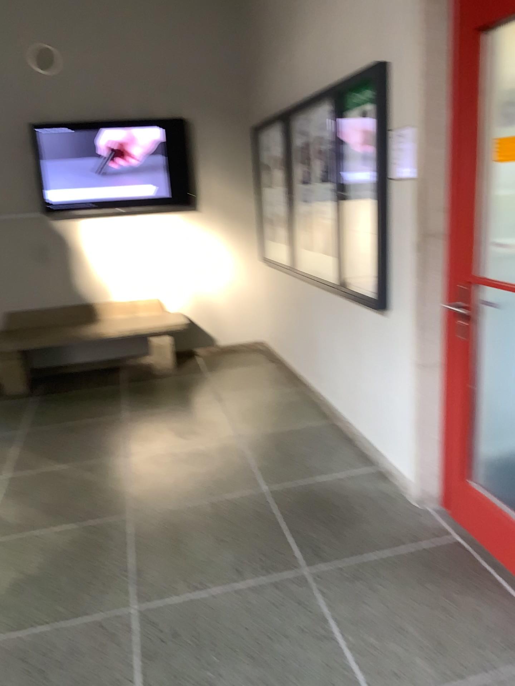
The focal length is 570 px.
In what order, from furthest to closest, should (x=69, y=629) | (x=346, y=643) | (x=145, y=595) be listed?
(x=145, y=595), (x=69, y=629), (x=346, y=643)

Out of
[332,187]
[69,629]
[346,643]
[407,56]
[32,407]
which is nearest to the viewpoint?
[346,643]

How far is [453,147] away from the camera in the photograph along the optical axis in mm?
2207

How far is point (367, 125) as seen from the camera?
2.80 m

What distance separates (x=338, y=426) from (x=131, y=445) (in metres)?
1.32

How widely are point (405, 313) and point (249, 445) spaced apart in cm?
134

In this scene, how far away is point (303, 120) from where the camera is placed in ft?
12.1

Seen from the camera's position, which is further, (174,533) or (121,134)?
(121,134)

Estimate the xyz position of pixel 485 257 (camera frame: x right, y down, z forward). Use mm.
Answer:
(860, -318, 2172)

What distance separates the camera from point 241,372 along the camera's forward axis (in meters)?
4.84

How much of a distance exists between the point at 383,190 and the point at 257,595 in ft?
6.15

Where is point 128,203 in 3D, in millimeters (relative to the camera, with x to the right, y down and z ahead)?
(-1116, -1182, 4926)

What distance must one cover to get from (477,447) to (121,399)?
2.84m

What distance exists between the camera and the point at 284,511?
9.00 ft

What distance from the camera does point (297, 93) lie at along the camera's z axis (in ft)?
12.4

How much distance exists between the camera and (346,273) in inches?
129

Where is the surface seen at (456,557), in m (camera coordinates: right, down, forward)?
(0.81, 0.88, 2.34)

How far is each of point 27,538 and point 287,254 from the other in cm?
269

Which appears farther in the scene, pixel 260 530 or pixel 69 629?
pixel 260 530

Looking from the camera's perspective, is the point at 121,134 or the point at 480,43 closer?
the point at 480,43

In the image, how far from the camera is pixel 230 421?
153 inches

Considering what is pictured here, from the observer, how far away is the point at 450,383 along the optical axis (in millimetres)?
2393

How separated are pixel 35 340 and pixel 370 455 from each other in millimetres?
2933
